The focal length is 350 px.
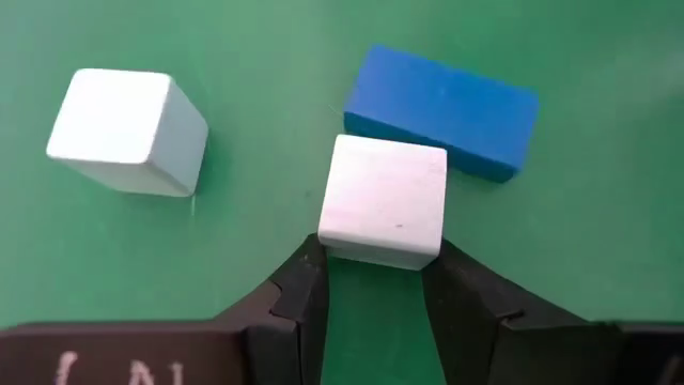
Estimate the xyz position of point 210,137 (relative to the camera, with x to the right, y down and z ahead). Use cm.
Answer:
(-5.0, -2.2, 12.8)

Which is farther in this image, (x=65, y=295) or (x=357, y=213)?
(x=65, y=295)

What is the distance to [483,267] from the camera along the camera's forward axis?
0.081 metres

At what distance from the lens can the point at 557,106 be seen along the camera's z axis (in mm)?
127

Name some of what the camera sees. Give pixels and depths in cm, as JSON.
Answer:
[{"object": "blue bar", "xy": [440, 110], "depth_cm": 11.2}, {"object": "pale mint cube", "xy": [384, 200], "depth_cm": 9.1}]

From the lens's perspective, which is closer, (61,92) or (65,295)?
(65,295)

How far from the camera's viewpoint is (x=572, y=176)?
119 mm

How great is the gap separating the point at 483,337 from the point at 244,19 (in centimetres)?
14.5

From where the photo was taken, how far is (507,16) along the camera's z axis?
141mm

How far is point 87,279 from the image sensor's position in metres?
0.112

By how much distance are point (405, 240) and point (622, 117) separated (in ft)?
0.336

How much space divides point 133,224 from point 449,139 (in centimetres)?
10.9

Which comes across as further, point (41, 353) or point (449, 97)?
point (449, 97)

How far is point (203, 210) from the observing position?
11.9 centimetres

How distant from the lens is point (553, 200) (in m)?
0.116

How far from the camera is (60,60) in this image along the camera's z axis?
0.140 meters

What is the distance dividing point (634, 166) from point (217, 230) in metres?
0.145

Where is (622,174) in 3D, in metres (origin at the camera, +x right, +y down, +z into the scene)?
(0.096, -0.007, 0.118)
